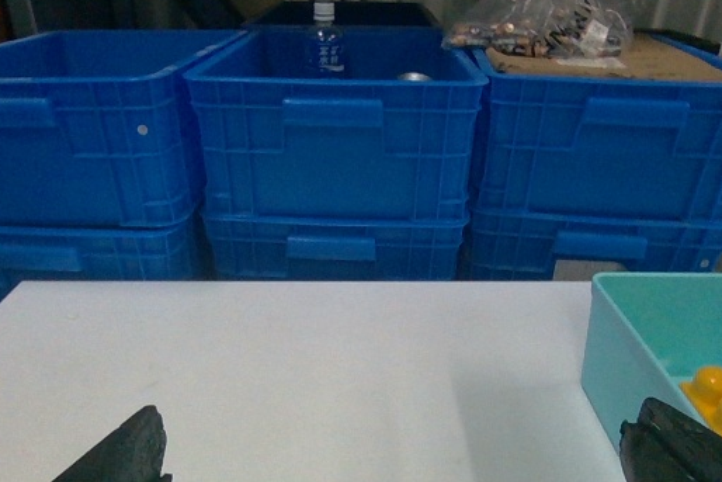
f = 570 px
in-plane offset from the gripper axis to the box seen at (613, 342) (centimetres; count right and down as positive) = 18, 18
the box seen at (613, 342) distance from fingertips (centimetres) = 36
